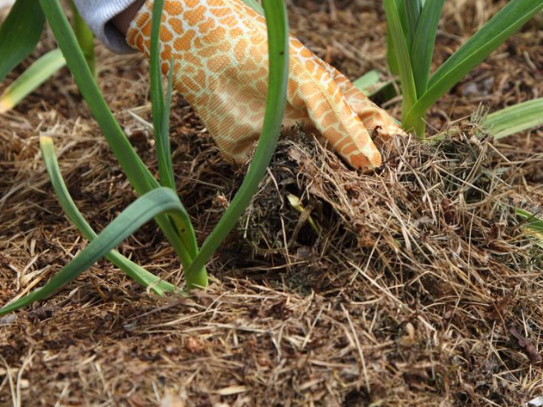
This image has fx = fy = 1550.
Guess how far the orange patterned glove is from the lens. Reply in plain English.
It's about 95.5 cm away.

